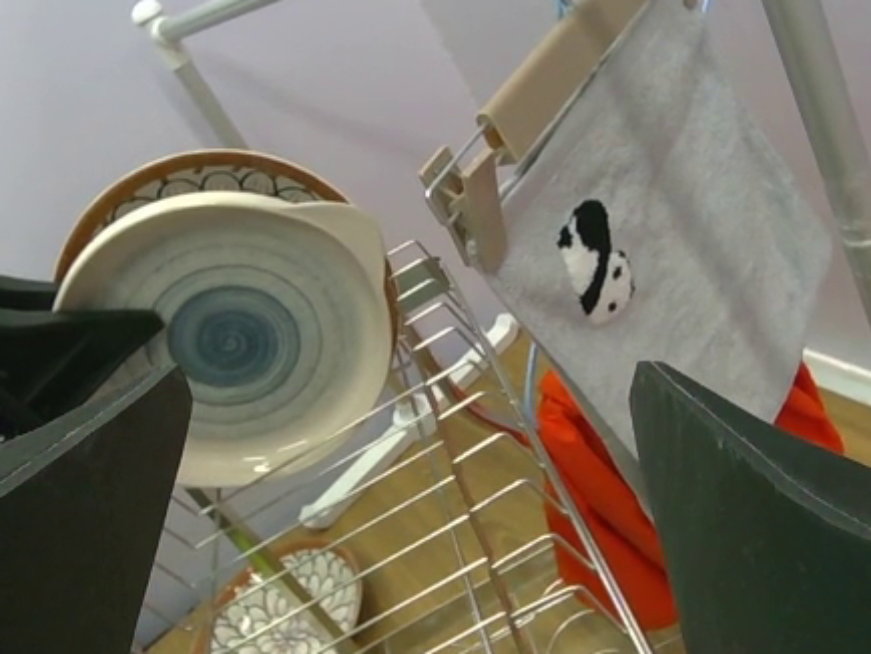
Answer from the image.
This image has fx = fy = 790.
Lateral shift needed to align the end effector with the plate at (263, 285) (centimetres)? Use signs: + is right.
-8.9
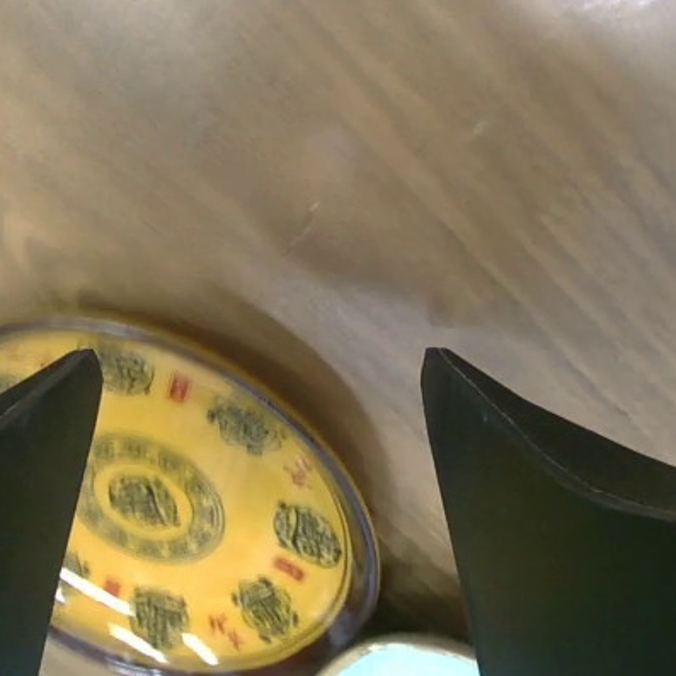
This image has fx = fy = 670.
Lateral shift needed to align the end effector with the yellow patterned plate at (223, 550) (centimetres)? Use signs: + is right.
-1.3
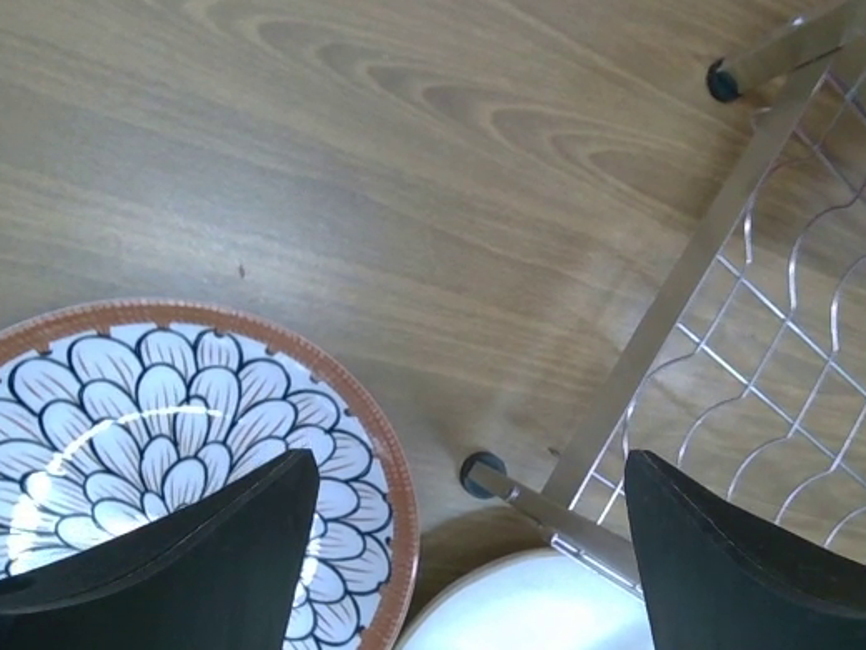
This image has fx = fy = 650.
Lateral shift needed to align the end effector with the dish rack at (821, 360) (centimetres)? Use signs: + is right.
21.5
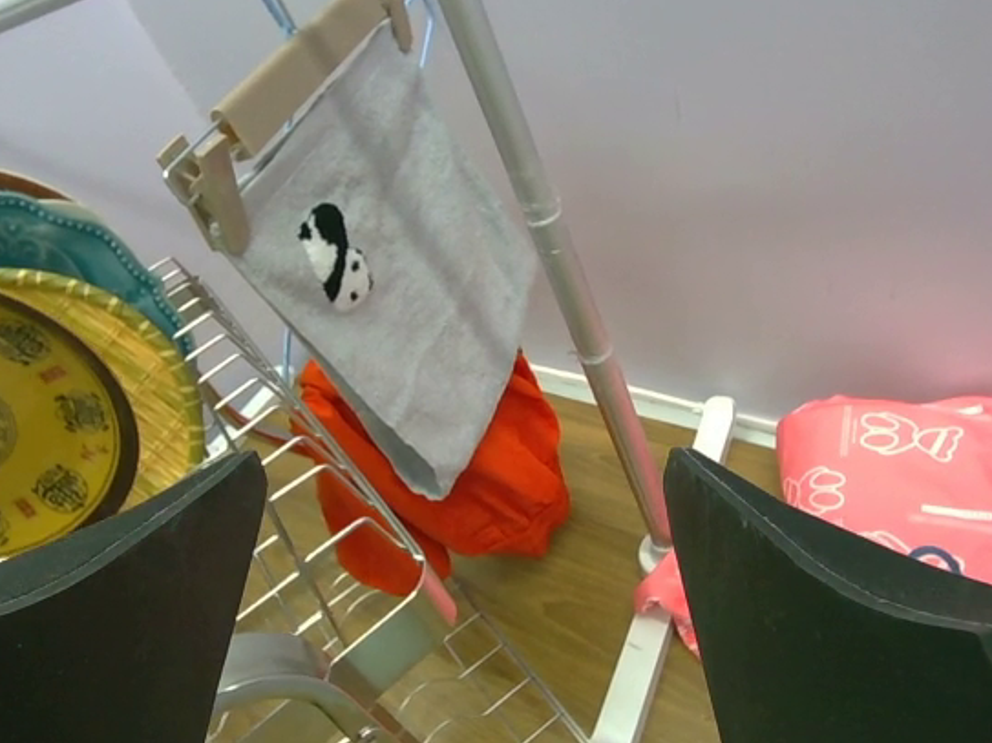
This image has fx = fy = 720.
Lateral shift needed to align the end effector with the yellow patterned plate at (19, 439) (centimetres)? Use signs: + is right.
-24.5
